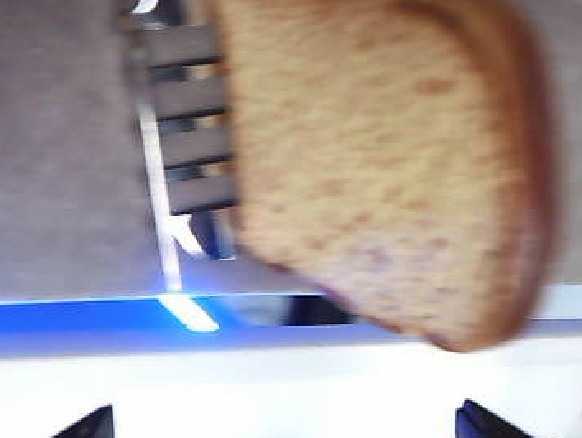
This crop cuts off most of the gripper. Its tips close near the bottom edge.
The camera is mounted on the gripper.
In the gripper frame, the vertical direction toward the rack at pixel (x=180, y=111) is up.
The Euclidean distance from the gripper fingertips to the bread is 10.6 cm.
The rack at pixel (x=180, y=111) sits 17.8 cm from the gripper's fingertips.
